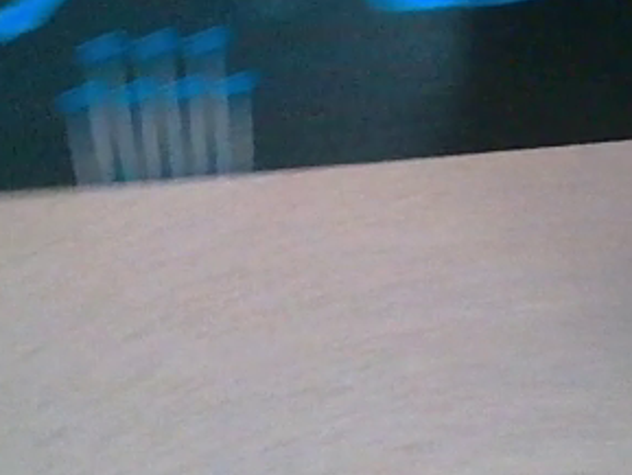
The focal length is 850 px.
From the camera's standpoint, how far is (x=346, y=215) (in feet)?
2.17

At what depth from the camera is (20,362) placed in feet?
1.82

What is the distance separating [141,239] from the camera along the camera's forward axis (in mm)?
639

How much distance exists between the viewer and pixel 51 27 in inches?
23.23

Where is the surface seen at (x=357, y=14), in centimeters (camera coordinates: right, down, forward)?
(3.1, -16.6, 61.9)

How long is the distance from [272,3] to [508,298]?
0.27 metres

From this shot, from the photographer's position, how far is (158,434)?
1.705 ft

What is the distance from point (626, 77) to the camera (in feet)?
2.28

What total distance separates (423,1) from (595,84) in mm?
178

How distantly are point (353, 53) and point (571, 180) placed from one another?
0.21m

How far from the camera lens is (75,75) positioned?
24.33 inches

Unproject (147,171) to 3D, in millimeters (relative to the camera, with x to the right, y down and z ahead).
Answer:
(-134, -53, 684)

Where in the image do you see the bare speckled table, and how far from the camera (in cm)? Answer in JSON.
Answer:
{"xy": [309, 329], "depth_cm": 57.9}

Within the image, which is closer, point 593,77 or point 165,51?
point 165,51

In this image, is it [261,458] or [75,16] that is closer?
[261,458]

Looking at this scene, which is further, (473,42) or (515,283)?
(473,42)

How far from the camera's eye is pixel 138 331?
22.69 inches

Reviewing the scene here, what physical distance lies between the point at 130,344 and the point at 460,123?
0.32 m
